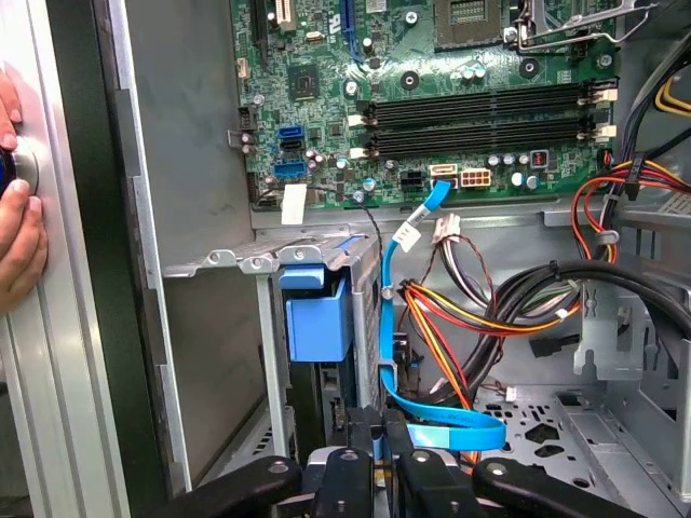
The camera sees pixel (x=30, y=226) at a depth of 348 millimetres.
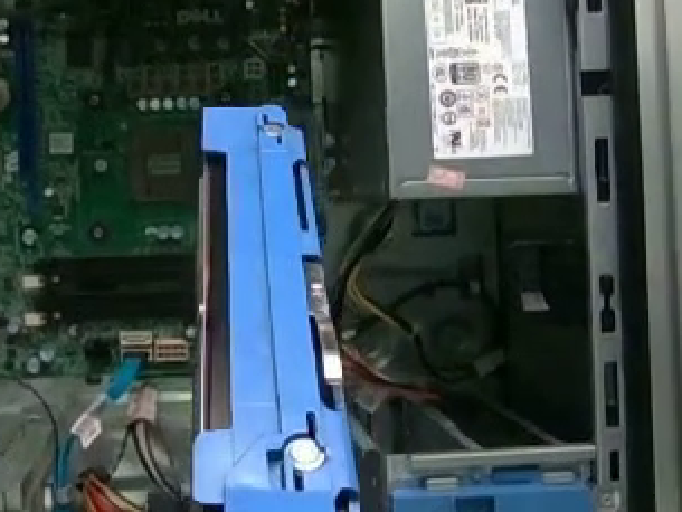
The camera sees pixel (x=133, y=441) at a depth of 506 millimetres.
